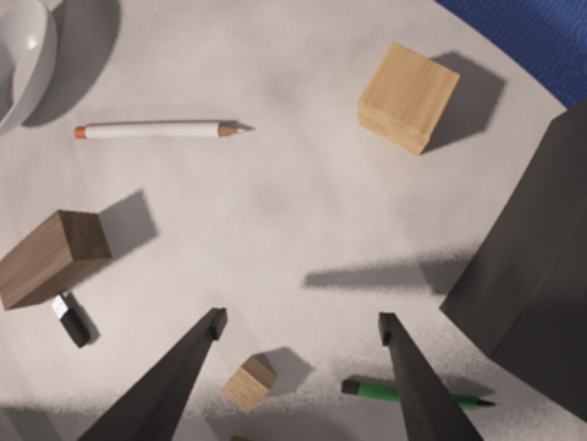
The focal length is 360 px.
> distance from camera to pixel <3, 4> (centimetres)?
25.2 cm
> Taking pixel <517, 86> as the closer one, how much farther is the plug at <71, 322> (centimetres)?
3.7 cm
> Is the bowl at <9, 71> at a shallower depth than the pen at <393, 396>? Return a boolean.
false
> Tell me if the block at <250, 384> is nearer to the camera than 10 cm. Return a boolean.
false
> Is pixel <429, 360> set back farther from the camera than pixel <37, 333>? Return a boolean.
false
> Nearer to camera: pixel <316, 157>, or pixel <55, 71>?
pixel <316, 157>
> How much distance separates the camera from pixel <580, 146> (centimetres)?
10.4 cm
